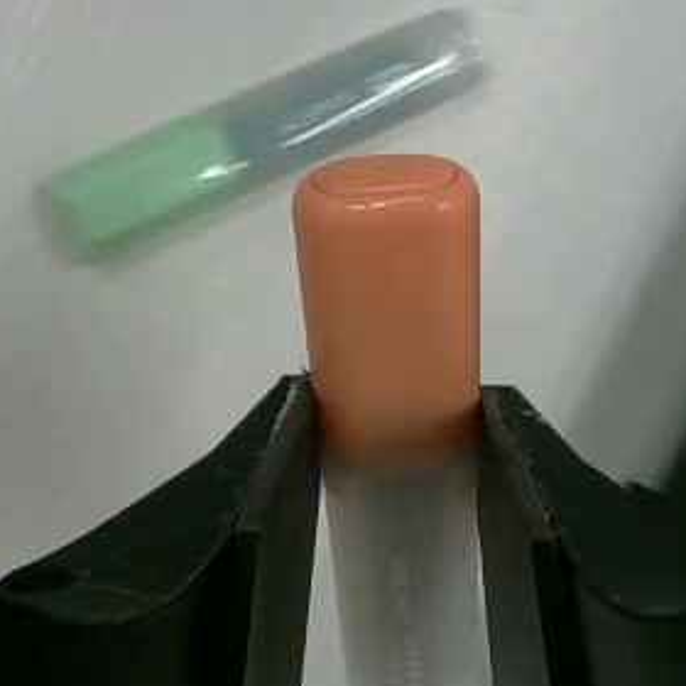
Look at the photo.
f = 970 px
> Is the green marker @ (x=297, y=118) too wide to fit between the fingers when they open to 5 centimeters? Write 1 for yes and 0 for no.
0
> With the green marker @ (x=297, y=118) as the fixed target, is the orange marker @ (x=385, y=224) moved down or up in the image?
Up
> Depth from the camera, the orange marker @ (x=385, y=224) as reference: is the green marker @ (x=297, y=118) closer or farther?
Farther
